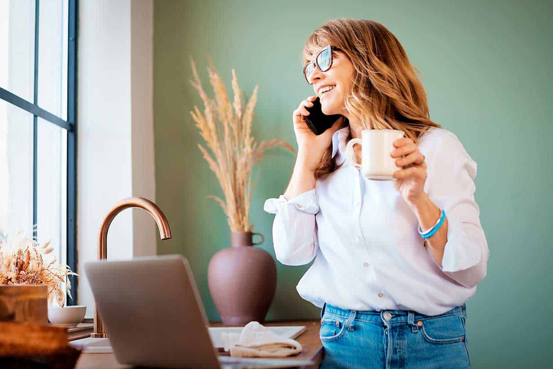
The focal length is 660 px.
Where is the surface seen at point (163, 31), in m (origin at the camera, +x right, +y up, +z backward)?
(-0.56, 0.75, -3.23)

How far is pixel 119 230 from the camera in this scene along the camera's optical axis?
2.95 metres

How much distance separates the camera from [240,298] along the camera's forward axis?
8.88 feet

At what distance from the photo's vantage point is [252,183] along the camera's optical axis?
124 inches

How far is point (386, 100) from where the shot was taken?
1845 millimetres

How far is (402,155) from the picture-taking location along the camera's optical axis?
57.5 inches

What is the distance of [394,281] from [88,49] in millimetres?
2024

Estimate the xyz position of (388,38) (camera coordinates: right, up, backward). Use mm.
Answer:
(328, 428, -1911)

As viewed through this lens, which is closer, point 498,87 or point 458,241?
point 458,241

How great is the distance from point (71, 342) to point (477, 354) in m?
1.92

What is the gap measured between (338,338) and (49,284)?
2.97ft

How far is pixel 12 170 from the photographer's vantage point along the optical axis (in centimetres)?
250

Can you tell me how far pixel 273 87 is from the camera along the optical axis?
3.16m

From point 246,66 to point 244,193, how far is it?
0.66 metres

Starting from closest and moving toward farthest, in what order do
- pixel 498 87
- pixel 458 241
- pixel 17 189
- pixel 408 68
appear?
pixel 458 241 → pixel 408 68 → pixel 17 189 → pixel 498 87

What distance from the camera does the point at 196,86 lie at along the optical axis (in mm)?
3060

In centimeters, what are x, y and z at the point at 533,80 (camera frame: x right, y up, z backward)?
(119, 48, -300)

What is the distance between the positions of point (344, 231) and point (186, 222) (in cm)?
153

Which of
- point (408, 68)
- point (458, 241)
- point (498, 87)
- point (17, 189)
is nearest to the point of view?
point (458, 241)

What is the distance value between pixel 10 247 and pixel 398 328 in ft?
3.74

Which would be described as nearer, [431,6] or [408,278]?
[408,278]

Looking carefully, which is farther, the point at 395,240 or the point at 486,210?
the point at 486,210

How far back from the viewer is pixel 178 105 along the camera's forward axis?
3.22 meters
